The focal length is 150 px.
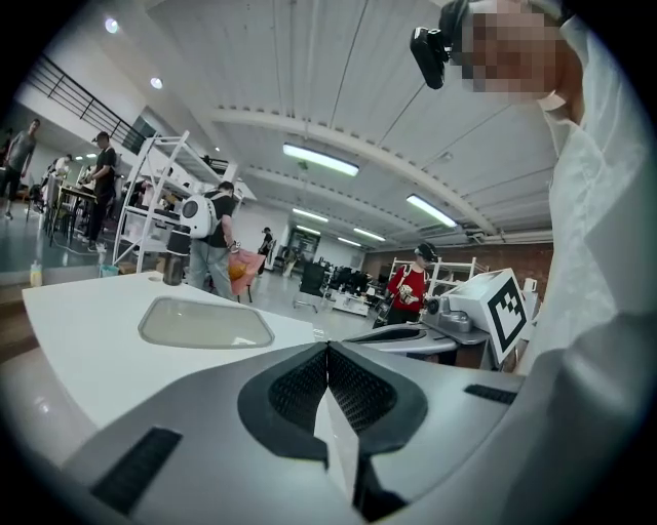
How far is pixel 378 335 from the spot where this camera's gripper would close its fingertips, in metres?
0.098

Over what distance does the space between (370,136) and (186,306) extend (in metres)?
2.582

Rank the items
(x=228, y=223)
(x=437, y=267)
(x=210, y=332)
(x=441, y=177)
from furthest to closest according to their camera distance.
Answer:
(x=437, y=267) → (x=441, y=177) → (x=228, y=223) → (x=210, y=332)

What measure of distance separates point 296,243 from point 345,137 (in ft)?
11.322

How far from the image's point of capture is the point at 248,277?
220.9 centimetres

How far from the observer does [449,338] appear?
4.79 inches

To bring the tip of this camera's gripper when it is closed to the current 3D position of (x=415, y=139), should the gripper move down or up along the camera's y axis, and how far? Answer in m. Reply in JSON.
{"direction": "up", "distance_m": 1.668}

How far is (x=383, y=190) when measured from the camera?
302.6 cm

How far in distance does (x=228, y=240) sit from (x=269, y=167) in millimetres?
2772

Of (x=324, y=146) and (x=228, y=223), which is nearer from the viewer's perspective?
(x=228, y=223)

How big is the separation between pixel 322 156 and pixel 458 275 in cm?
398.5

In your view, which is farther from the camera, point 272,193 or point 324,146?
point 272,193

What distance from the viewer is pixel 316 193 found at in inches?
148.24

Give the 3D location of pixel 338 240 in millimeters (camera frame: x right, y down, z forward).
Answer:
(360, -764, 5021)

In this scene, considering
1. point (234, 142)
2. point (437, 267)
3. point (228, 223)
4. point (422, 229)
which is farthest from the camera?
point (422, 229)

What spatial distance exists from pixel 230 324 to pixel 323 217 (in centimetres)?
450.2

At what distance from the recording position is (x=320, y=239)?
4.950m

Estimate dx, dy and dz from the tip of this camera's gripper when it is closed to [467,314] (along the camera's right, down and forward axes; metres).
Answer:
(0.140, 0.000, 0.017)

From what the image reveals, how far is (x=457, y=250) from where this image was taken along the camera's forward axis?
3417 millimetres

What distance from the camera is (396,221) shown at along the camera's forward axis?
4061 mm

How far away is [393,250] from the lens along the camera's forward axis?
194.31 inches

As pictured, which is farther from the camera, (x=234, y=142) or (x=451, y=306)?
(x=234, y=142)

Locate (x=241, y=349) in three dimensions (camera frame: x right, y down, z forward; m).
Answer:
(-0.218, 0.219, 0.340)

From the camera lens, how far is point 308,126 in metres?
1.757

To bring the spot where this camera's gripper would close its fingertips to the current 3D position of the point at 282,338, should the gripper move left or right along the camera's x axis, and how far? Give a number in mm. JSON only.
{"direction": "left", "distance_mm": 151}

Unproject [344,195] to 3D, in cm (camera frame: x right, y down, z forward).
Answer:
(44.5, -177.8, 381.8)

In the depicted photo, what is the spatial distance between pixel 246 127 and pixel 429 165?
3.083 meters
